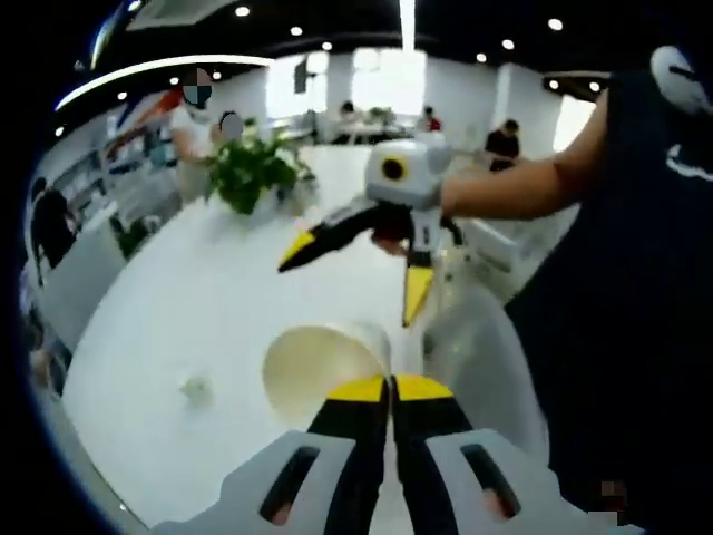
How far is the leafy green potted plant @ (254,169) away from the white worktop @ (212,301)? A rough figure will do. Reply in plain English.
As the crow flies, the leafy green potted plant @ (254,169) to the white worktop @ (212,301) is 41 cm.
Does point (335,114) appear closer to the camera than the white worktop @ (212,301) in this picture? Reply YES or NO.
NO
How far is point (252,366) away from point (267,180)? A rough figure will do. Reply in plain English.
The distance separating point (252,366) and point (267,180) is roughly 59 cm.
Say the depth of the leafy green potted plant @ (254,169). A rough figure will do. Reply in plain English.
The range from the camera to the leafy green potted plant @ (254,169) is 61 cm.
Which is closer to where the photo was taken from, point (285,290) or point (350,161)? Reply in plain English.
Between point (285,290) and point (350,161), the lens is nearest to point (285,290).
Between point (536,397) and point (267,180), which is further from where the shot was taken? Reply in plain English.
Comparing point (267,180) with point (536,397), the object at greater depth is point (267,180).
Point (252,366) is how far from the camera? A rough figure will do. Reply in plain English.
Point (252,366) is at a depth of 39 cm.
